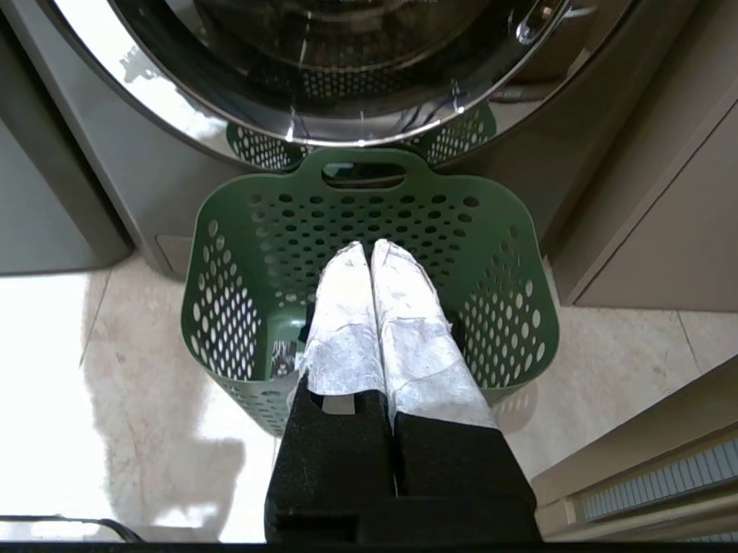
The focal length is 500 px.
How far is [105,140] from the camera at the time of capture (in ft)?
1.86

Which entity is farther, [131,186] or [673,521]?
[131,186]

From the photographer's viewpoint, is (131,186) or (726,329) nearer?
(131,186)

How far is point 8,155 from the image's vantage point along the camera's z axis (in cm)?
60.1

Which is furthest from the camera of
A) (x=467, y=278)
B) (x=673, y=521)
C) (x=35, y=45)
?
(x=467, y=278)

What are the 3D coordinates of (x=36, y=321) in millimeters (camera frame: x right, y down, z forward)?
(-565, 76, 786)

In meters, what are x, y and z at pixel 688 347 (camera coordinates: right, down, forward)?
(0.510, 0.115, 0.834)

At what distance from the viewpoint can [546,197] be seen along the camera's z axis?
2.185ft

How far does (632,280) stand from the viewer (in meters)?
0.79

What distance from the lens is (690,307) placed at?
0.85 m

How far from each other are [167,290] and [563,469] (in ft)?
2.15

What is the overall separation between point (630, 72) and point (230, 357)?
55.0 centimetres

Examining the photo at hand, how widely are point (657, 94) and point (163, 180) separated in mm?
603

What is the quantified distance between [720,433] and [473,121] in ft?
1.16

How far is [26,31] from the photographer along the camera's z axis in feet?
1.50

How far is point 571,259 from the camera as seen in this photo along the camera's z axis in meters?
0.83

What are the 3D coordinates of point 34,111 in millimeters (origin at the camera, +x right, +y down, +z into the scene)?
(-415, -205, 573)

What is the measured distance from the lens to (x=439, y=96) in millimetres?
522

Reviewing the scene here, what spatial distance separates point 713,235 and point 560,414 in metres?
0.33

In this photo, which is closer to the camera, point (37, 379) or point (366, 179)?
point (366, 179)

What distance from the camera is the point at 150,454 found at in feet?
2.25

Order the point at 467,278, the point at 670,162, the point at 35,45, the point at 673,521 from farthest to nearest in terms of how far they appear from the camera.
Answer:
the point at 467,278 > the point at 670,162 > the point at 35,45 > the point at 673,521

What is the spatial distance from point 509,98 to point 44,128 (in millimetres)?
562
